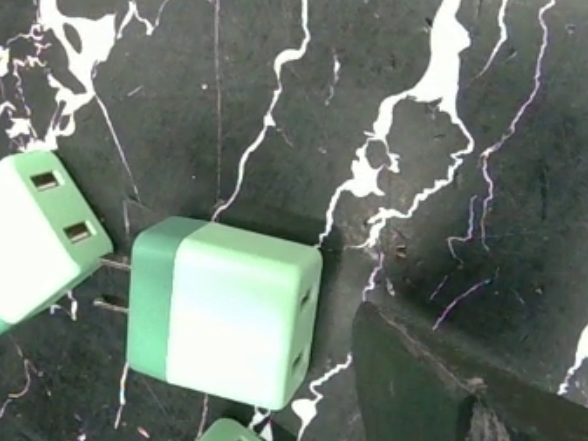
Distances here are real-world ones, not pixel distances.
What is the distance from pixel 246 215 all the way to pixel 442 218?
52mm

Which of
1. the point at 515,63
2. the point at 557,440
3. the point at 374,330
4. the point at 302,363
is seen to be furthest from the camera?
the point at 302,363

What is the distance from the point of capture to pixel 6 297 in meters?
0.211

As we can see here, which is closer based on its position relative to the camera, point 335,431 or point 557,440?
point 557,440

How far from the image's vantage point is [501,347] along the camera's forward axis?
19.6cm

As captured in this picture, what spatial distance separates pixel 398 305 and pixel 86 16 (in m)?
0.118

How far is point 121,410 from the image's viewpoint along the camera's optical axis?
24.1 cm

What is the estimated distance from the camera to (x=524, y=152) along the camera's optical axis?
0.602 ft

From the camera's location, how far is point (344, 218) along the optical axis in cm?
20.1

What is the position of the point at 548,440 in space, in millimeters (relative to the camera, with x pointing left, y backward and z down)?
(-26, -83, 23)

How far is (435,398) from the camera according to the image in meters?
0.107

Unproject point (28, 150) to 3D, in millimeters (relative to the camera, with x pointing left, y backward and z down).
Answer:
(84, -229, -22)

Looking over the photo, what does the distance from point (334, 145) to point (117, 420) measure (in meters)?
0.118

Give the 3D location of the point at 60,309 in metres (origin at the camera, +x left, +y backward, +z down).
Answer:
(0.077, -0.240, 0.029)

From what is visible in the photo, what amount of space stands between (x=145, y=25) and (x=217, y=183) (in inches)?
1.90

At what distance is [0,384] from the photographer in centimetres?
25.7

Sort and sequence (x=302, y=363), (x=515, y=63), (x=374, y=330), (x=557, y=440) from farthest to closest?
(x=302, y=363), (x=515, y=63), (x=374, y=330), (x=557, y=440)

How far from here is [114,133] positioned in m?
0.218

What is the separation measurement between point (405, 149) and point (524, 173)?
0.027 m

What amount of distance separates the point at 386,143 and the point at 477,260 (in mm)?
36

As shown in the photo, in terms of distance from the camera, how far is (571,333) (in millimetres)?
190

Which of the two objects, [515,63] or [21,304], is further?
[21,304]
